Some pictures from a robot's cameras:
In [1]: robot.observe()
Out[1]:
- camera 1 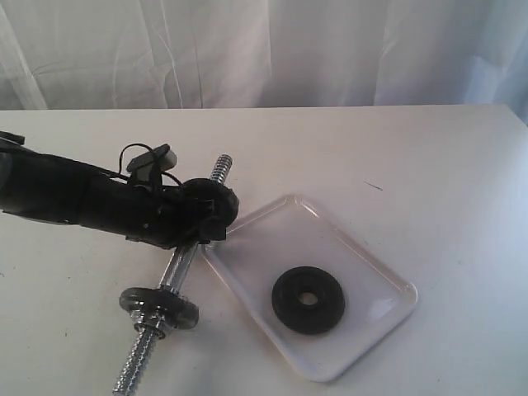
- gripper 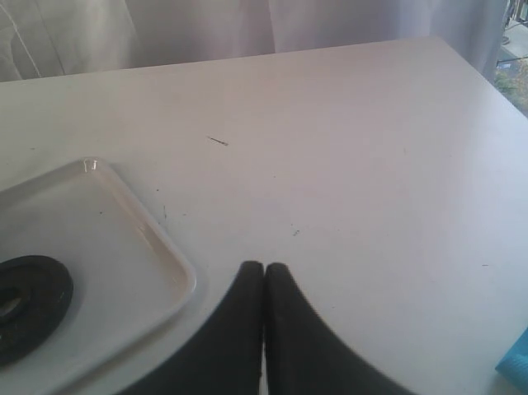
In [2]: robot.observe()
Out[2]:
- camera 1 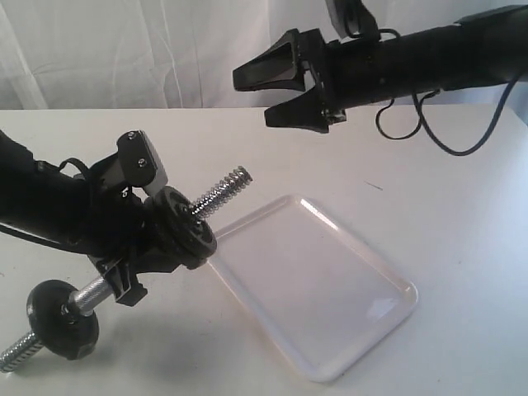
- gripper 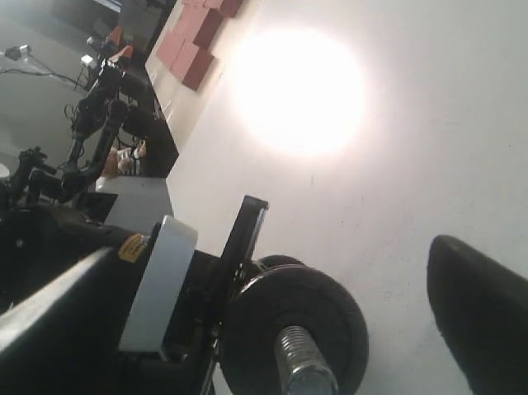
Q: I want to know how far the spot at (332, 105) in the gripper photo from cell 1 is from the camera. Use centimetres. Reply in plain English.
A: That's 49.4 cm.
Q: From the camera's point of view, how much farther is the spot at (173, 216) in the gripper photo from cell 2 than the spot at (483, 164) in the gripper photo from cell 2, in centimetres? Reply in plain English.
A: Something like 55.9 cm.
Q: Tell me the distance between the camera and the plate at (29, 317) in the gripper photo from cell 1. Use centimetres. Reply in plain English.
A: It's roughly 28.6 cm from the lens.
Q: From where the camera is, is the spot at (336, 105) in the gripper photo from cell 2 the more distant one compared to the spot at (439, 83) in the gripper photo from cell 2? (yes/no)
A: Yes.
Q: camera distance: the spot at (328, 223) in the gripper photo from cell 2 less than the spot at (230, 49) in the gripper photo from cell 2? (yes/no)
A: Yes.
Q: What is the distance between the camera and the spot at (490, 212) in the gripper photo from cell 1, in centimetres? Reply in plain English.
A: Approximately 32.0 cm.
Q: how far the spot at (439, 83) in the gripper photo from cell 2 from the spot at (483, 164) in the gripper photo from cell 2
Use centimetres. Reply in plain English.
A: Roughly 11.2 cm.
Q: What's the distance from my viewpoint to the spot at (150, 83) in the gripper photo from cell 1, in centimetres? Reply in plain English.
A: The depth is 63.3 cm.
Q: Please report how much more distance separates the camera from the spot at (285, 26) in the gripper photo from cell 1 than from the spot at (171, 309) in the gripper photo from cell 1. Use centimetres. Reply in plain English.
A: Roughly 36.7 cm farther from the camera.
